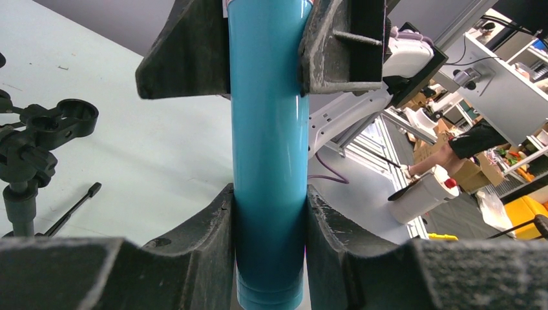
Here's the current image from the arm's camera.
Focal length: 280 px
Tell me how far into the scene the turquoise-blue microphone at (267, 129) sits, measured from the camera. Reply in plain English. The turquoise-blue microphone at (267, 129) sits 10.5 cm from the camera.
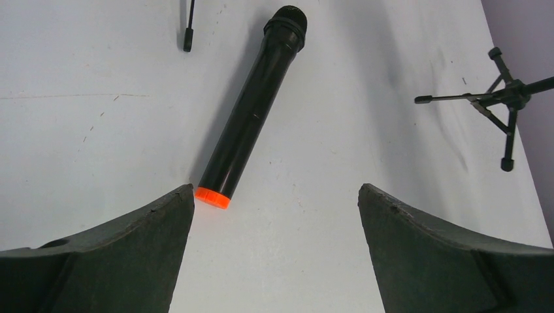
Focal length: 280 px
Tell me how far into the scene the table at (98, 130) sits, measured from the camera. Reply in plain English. The table at (98, 130) sits 24.5 cm from the camera.
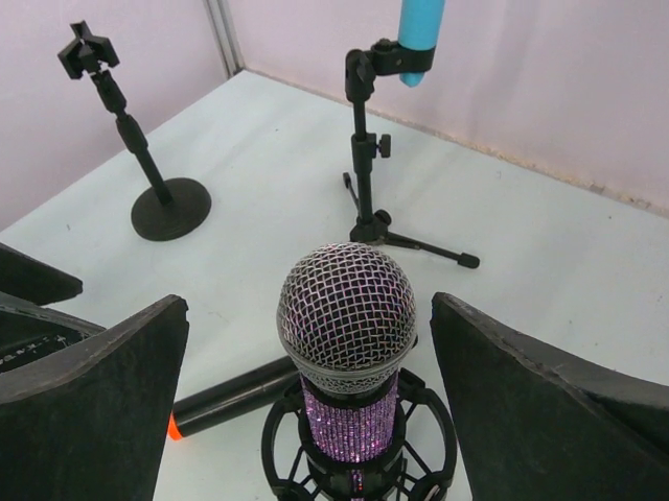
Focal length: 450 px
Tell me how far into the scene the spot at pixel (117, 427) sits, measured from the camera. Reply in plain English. The spot at pixel (117, 427) sits 9.3 cm from the camera.
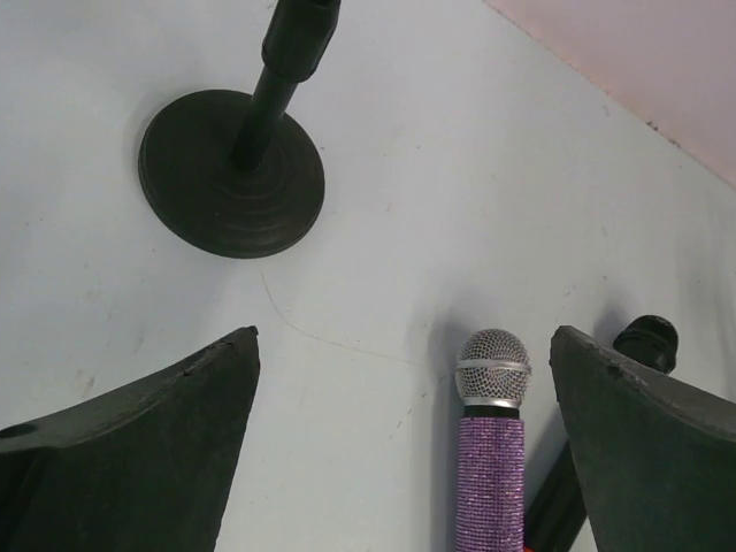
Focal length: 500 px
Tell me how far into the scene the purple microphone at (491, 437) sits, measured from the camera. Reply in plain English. The purple microphone at (491, 437) sits 29.4 cm from the camera.
